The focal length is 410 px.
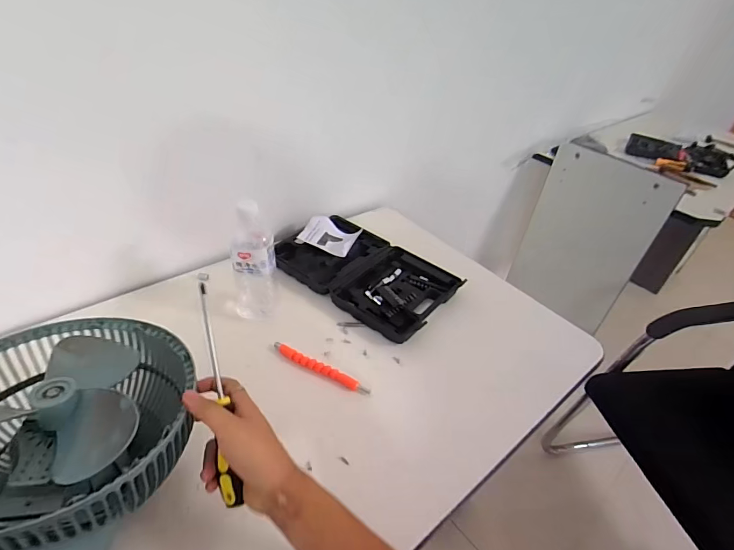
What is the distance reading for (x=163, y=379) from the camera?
0.495m

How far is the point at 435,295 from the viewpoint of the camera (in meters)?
0.737

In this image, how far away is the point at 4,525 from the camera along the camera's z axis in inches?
11.99

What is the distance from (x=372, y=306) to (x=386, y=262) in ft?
0.393

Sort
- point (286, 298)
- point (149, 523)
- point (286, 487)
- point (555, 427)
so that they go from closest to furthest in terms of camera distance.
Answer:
1. point (286, 487)
2. point (149, 523)
3. point (286, 298)
4. point (555, 427)

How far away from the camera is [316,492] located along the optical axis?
37.6 cm

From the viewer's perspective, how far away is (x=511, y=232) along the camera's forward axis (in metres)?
1.487

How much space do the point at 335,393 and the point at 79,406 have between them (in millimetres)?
313

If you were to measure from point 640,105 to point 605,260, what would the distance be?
657mm

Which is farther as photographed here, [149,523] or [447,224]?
[447,224]

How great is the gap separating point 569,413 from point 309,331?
0.846 metres

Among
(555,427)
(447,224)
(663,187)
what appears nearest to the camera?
(663,187)

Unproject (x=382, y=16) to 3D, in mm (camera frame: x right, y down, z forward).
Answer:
(41, -712, 1125)

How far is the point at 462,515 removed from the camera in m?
1.161

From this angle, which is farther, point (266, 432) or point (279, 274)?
point (279, 274)

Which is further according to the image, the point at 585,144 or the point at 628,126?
the point at 628,126

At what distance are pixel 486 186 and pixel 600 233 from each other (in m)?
0.397

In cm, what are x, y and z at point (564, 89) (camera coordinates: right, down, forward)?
(61.2, -57.5, 126.4)

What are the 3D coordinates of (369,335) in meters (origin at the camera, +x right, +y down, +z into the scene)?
(0.003, 0.103, 0.688)

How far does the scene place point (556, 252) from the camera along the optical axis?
1.537m

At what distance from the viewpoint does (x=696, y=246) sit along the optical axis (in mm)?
1708

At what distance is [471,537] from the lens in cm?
114.4

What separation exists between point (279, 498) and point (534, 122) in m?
1.293
